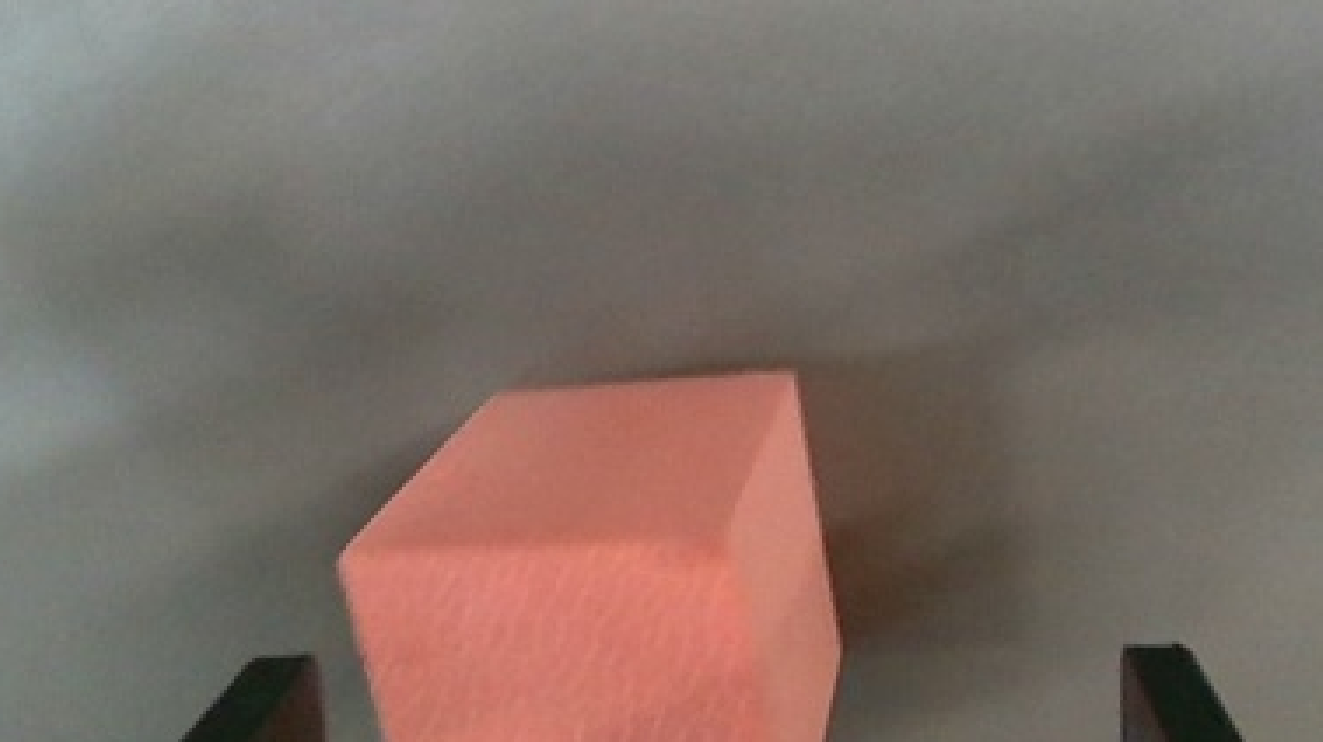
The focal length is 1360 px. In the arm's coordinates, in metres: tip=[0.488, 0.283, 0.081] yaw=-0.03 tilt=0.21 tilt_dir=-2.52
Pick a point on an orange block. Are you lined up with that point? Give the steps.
Orange block: pixel (600, 638)
Going straight down, the gripper lands at: (832, 386)
Offset right in the image ≈ -0.025 m
Offset up in the image ≈ -0.014 m
Image right, in the arm's axes = (cos(yaw), sin(yaw)) = (cos(-0.03), sin(-0.03)) = (1.000, -0.030)
Image up, in the arm's axes = (-sin(yaw), cos(yaw)) = (0.030, 1.000)
Move = offset right × image right + offset up × image up = -0.025 × (1.000, -0.030) + (-0.014) × (0.030, 1.000) = (-0.025, -0.013) m
Goal = tip + move = (0.488, 0.283) + (-0.025, -0.013) = (0.463, 0.270) m
Distance to move = √((-0.025)² + (-0.013)²) = 0.028 m
Lined up (within 0.02 m)? 0.028 ≥ 0.02, so no
